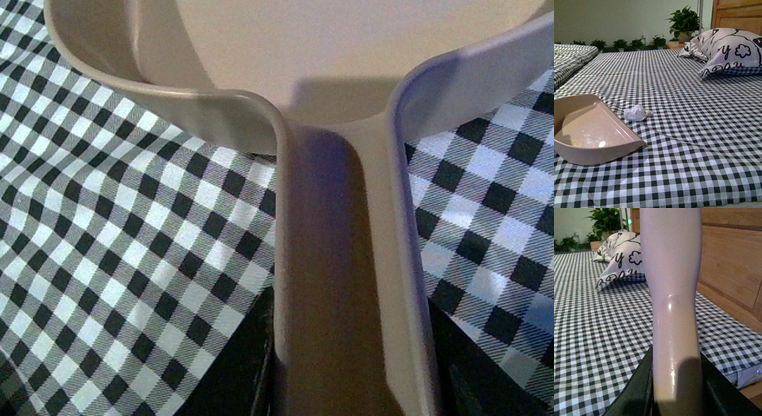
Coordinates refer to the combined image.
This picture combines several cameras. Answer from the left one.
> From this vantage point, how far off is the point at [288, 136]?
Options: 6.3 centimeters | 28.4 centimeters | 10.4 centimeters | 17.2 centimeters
10.4 centimeters
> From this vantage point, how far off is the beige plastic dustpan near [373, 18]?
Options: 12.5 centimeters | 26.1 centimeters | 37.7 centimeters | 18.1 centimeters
18.1 centimeters
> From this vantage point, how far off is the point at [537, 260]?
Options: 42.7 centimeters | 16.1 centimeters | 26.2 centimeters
16.1 centimeters
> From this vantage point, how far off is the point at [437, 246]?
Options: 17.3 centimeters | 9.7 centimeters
17.3 centimeters
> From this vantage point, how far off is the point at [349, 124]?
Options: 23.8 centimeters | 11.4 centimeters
11.4 centimeters
